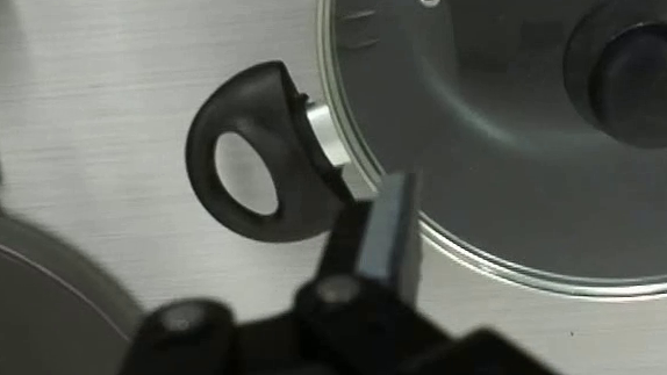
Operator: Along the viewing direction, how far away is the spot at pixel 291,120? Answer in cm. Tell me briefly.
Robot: 37.1 cm.
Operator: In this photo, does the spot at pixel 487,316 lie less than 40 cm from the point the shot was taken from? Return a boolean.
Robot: false
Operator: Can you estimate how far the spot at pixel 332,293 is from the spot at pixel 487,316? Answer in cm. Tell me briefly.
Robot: About 43.8 cm.
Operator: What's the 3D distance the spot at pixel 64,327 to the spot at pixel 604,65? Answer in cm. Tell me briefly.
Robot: They're about 39.2 cm apart.
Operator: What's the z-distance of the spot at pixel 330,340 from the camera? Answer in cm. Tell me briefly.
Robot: About 11.0 cm.
